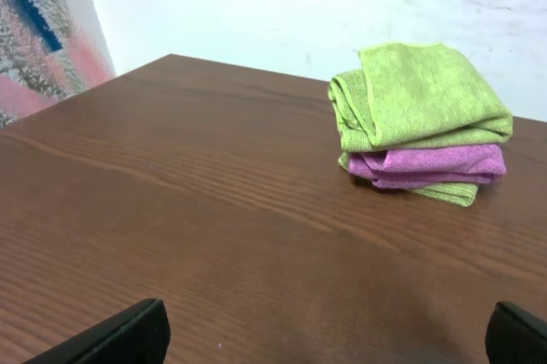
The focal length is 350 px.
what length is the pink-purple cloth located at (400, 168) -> approximately 14.8 cm
